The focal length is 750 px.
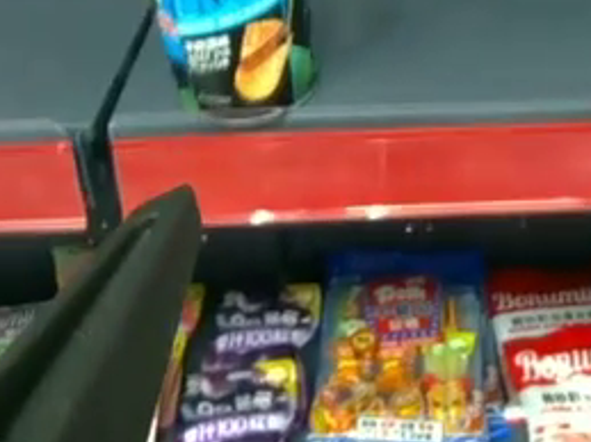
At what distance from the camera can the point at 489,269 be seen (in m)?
0.776

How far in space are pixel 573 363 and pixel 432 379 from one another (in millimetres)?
129

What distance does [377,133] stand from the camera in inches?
13.18

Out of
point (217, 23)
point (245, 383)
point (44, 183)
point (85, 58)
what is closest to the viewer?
point (217, 23)

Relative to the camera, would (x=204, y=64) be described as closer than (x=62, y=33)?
Yes

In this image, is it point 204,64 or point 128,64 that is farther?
point 128,64

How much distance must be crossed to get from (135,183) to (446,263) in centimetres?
45.9

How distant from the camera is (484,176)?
0.327m

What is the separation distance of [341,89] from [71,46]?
15.8 centimetres

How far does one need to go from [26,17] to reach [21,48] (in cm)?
3.7

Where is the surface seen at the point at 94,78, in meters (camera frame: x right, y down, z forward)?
(-0.096, -0.070, 0.401)

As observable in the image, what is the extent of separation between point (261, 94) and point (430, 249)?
471 millimetres

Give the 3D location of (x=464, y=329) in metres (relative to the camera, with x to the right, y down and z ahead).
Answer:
(0.161, 0.104, 0.701)

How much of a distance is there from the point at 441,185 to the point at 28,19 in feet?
0.862

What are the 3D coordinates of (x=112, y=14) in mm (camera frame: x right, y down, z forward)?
(-98, -114, 452)

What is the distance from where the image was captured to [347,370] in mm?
687

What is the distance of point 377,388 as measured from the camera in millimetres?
669

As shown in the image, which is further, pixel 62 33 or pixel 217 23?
pixel 62 33

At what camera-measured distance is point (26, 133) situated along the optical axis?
37.1cm

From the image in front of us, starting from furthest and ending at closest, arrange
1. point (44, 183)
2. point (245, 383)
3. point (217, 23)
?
point (245, 383) > point (44, 183) > point (217, 23)

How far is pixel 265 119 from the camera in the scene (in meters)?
0.346

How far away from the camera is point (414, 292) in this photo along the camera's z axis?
0.735 meters

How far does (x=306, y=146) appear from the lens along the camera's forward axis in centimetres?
34.0
